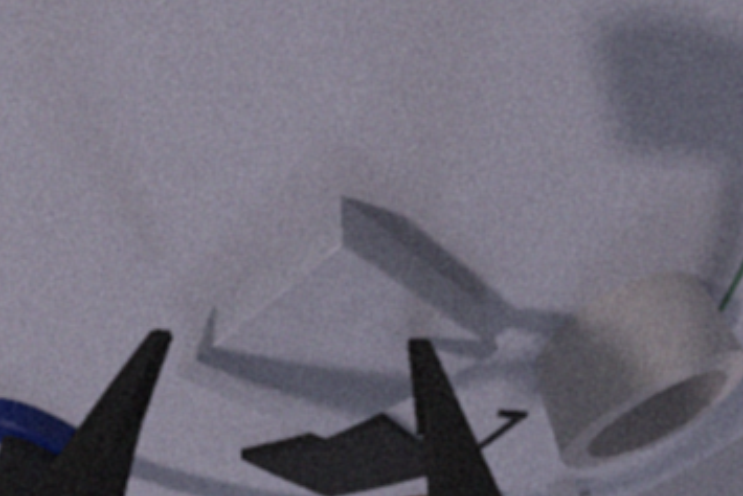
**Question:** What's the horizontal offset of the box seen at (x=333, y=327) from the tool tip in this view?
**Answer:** Right by 16 millimeters.

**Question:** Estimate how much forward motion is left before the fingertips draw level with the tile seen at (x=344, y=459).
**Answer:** Approximately 24 millimeters.

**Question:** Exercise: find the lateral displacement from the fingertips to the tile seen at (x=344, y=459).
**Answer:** Right by 16 millimeters.

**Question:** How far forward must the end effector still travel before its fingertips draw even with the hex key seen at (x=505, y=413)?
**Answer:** Approximately 30 millimeters.

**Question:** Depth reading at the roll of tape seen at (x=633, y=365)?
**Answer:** Approximately 142 millimeters.

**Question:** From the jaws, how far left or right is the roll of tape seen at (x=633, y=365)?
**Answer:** Right by 130 millimeters.

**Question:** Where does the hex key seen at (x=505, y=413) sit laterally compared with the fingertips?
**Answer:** Right by 107 millimeters.

